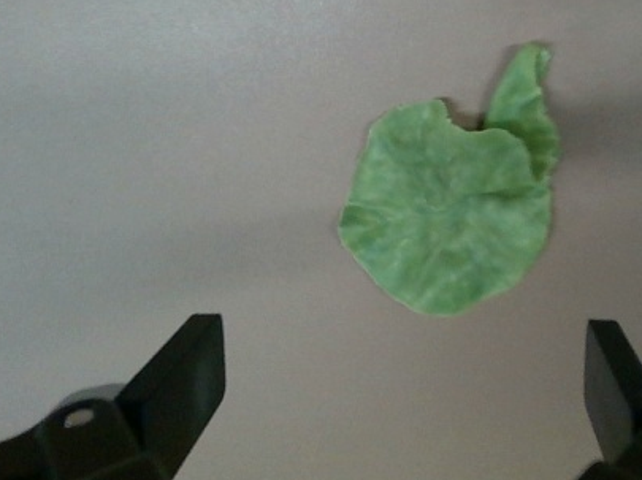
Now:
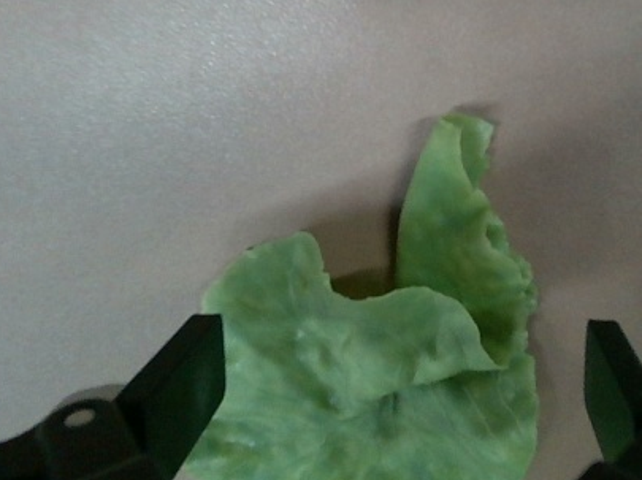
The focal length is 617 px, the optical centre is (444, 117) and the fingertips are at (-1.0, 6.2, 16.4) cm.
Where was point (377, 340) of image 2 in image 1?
[472, 158]
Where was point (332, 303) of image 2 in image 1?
[447, 136]
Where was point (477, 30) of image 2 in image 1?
[553, 3]
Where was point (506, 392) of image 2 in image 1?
[534, 207]
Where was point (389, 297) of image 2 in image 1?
[483, 132]
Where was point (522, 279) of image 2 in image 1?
[555, 139]
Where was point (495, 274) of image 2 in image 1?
[541, 131]
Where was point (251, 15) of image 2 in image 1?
out of view
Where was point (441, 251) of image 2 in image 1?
[513, 115]
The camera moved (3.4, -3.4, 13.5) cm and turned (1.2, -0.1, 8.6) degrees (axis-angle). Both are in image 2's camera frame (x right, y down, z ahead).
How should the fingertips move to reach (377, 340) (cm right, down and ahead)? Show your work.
Same point in image 1: (472, 158)
Lens distortion: small
Without the rotation = (472, 158) rotated by (-1.2, 0.1, -8.6) degrees = (480, 166)
Shift in y = 166 - 340 = -174 px
Pixels from centre = 166 - 117 = 49 px
Depth = (focal length * move down - pixels from centre * move ahead) / shift = (617 * (-3.4) - 49 * 13.5) / (-174) = (-2097.8 - 661.5) / (-174) = -2759.3 / (-174) = 15.9 cm
Right of the camera = (x - centre x) * depth / focal length = (377 - 444) * 15.9 / 617 = -1.7 cm
Down from the camera = (y - centre y) * depth / focal length = (340 - 117) * 15.9 / 617 = 5.7 cm
From the fingertips = (right, down, depth) - fingertips = (-1.7, 5.7, 15.9) - (-1.0, 6.2, 16.4) = (-0.7, -0.5, -0.5) cm
If I closed now, would that point be between the fingertips? yes
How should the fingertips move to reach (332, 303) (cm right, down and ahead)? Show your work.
Same point in image 1: (447, 136)
Lens distortion: small
Without the rotation = (447, 136) rotated by (-1.2, 0.1, -8.6) degrees = (452, 148)
Shift in y = 148 - 303 = -155 px
Pixels from centre = 148 - 117 = 31 px
Depth = (focal length * move down - pixels from centre * move ahead) / shift = (617 * (-3.4) - 31 * 13.5) / (-155) = (-2097.8 - 418.5) / (-155) = -2516.3 / (-155) = 16.2 cm
Right of the camera = (x - centre x) * depth / focal length = (332 - 444) * 16.2 / 617 = -2.9 cm
Down from the camera = (y - centre y) * depth / focal length = (303 - 117) * 16.2 / 617 = 4.9 cm
From the fingertips = (right, down, depth) - fingertips = (-2.9, 4.9, 16.2) - (-1.0, 6.2, 16.4) = (-1.9, -1.3, -0.2) cm
If I closed now, would that point be between the fingertips? maybe
